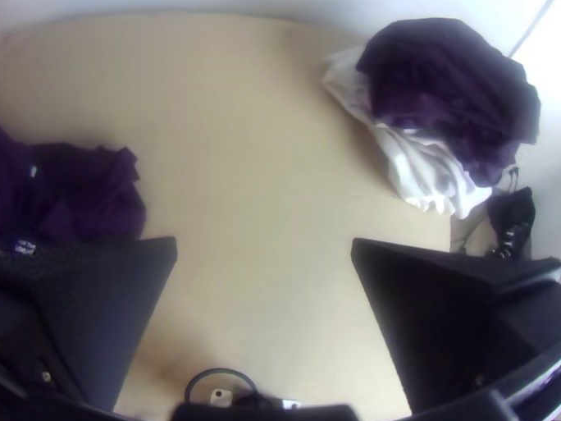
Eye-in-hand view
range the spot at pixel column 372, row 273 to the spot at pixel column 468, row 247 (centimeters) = 155.5
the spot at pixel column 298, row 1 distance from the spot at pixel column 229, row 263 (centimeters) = 59.6
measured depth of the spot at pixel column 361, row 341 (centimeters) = 34.4
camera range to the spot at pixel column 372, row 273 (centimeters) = 9.4
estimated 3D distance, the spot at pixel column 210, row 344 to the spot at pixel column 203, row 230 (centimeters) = 15.4
